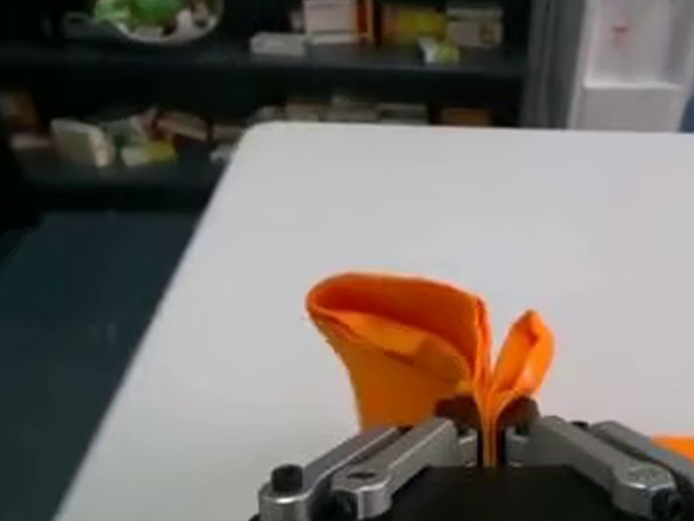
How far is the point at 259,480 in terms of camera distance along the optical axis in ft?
1.116

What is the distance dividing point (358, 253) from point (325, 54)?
131.6 cm

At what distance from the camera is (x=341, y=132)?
632 millimetres

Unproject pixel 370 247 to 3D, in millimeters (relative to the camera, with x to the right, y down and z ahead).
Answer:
(19, -10, 486)

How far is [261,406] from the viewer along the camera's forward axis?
377 mm

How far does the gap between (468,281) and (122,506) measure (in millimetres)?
244

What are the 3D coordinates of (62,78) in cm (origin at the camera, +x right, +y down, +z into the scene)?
(-81.1, -52.9, 202.9)

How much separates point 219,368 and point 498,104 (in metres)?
1.651

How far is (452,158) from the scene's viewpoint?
58.1 centimetres

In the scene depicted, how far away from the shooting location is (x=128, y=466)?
1.163 ft

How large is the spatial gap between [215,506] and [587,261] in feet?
0.961

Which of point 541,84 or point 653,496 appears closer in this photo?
point 653,496

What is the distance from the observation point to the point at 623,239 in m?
0.472

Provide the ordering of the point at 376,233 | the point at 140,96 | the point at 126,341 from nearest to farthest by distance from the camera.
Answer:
1. the point at 376,233
2. the point at 126,341
3. the point at 140,96

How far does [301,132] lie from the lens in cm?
63.5

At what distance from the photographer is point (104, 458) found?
35.9cm

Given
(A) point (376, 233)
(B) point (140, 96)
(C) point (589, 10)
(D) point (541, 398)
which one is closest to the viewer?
(D) point (541, 398)

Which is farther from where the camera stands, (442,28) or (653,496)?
(442,28)

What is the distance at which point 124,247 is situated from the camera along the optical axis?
1.857 metres

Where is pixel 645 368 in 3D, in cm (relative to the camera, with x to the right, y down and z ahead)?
(18.0, 6.6, 37.2)

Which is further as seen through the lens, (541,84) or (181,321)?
(541,84)

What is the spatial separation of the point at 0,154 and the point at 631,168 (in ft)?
5.521

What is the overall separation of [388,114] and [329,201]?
1421 millimetres
